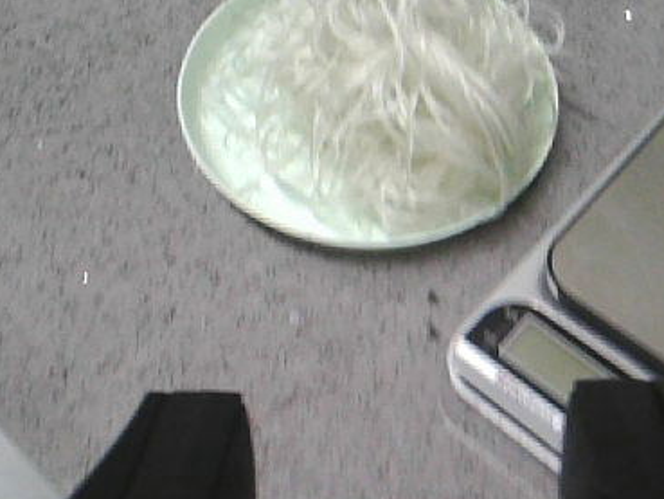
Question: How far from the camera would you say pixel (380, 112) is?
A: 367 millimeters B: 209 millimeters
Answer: A

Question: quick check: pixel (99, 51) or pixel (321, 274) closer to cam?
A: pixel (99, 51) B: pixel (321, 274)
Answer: B

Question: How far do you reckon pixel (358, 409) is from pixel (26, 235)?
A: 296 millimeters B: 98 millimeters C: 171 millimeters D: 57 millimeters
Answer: C

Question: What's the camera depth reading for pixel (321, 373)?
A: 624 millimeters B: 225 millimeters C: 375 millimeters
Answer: C

